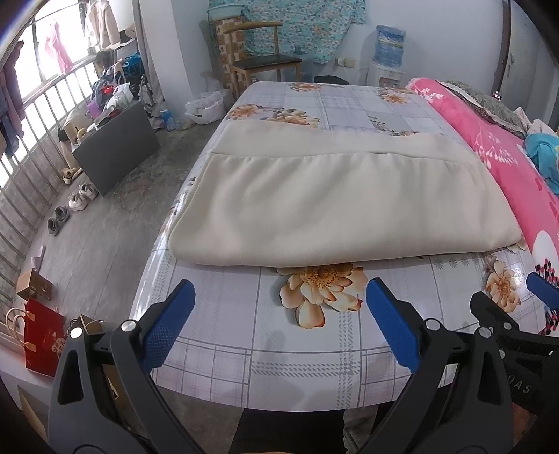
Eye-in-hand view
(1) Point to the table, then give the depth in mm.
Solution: (307, 349), 167 millimeters
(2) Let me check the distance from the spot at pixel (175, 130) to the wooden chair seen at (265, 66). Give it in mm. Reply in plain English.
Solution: Measured point to point, the spot at pixel (175, 130) and the wooden chair seen at (265, 66) are 840 millimeters apart.
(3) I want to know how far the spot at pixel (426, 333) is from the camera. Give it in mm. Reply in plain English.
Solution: From the viewpoint of this photo, the spot at pixel (426, 333) is 62 millimeters away.
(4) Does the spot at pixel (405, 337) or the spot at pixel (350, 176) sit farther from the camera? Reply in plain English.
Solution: Measured from the camera, the farther of the spot at pixel (405, 337) and the spot at pixel (350, 176) is the spot at pixel (350, 176).
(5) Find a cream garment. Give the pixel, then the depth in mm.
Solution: (335, 206), 218 millimeters
